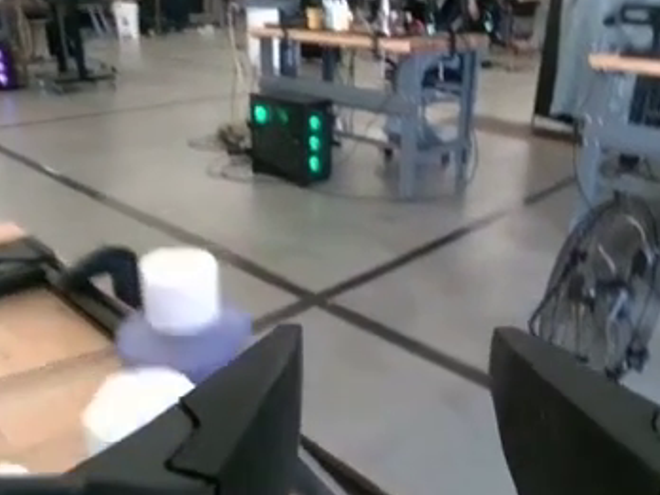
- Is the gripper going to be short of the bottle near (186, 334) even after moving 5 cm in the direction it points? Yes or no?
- Yes.
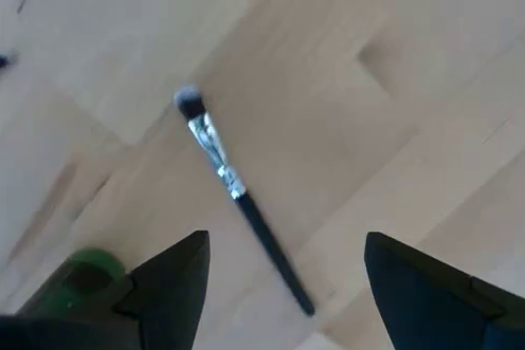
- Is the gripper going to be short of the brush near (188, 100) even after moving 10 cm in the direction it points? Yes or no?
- No.
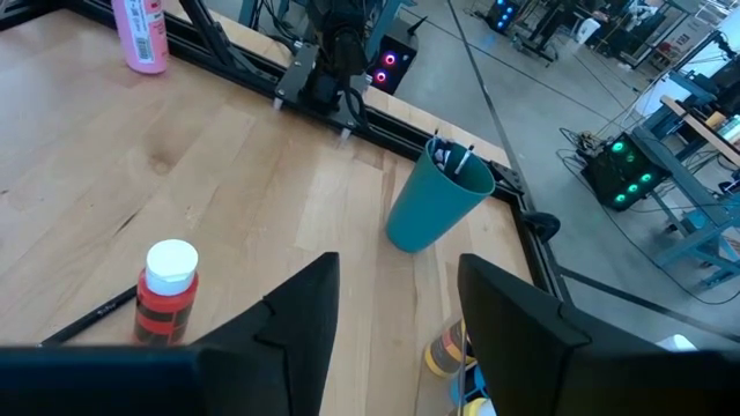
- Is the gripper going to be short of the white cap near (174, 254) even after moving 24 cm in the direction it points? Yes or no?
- No.
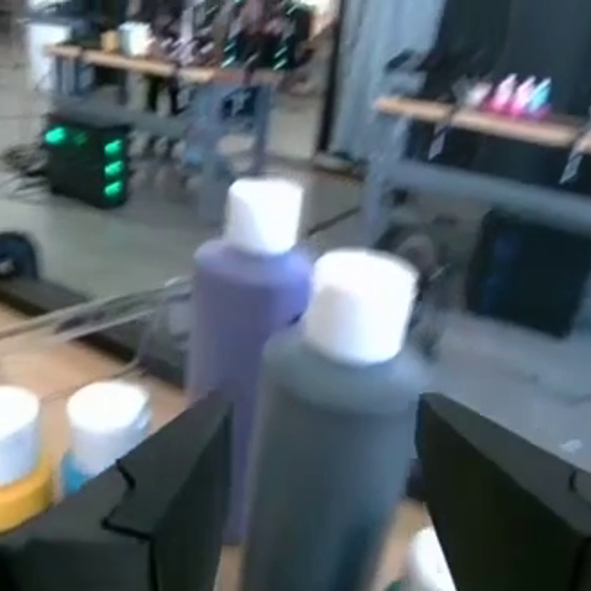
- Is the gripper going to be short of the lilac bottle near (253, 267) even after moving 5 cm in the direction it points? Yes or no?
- Yes.
